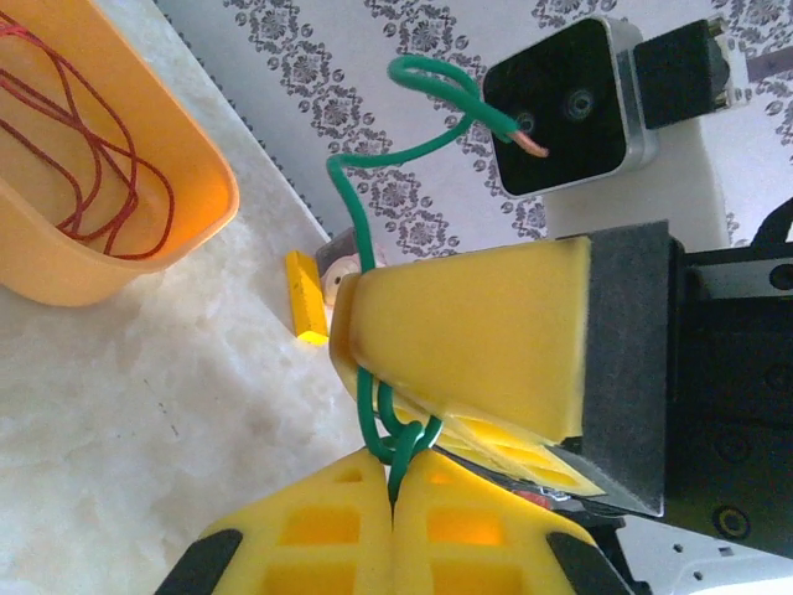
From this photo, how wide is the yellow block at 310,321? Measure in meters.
about 0.031 meters
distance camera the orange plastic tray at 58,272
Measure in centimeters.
about 22.9 centimeters
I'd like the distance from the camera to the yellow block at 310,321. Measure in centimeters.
about 42.5 centimeters
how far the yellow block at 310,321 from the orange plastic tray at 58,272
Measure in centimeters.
about 21.7 centimeters
